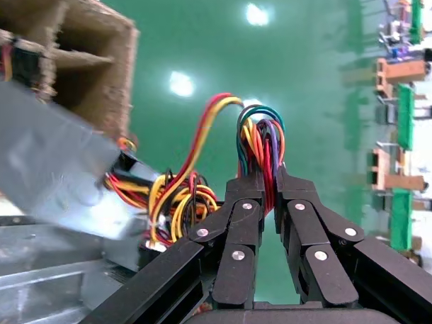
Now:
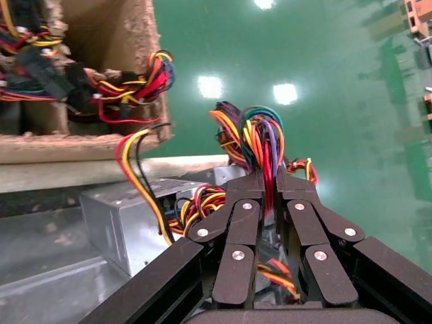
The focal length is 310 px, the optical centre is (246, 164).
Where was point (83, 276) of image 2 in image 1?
[10, 287]
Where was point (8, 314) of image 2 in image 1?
out of view
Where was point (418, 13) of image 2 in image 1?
[386, 75]
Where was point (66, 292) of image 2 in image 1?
out of view
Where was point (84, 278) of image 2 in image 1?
[10, 289]
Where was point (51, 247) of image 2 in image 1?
out of view
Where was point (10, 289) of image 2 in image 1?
out of view
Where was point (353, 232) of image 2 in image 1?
on the gripper
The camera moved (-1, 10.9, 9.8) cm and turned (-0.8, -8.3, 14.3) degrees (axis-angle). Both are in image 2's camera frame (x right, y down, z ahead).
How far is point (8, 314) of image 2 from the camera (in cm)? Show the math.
Match in image 1: out of view, so can't triangulate
Estimated depth ≈ 39.2 cm
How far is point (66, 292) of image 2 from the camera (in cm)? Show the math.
Match in image 1: out of view, so can't triangulate
Estimated depth ≈ 43.4 cm
